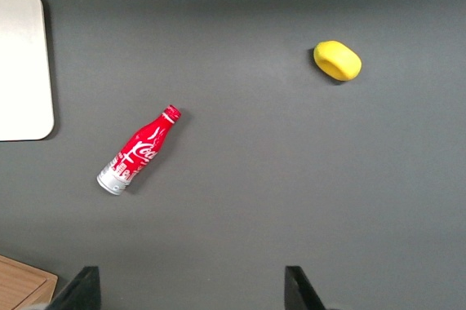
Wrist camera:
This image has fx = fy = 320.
[request] Not the length, the width: how wide is the bottle? A rough figure will do.
[reply] ~0.05 m.
[request] How long do you think the bottle is? A rough figure will do.
[reply] ~0.18 m.
[request] How far does the bottle lie from the point of view of this shot? A rough figure will do.
[reply] ~0.52 m.
